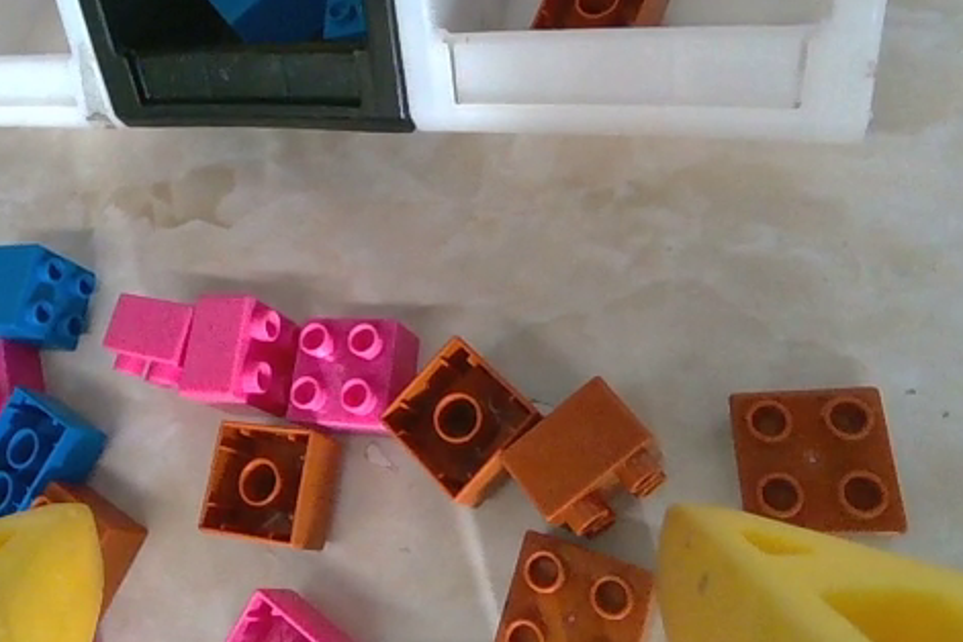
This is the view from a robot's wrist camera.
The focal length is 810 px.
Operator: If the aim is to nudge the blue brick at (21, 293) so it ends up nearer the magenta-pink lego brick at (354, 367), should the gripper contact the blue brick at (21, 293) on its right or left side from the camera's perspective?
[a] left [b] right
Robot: [a]
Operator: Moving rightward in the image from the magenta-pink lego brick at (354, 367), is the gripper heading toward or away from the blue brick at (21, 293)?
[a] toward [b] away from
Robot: [b]
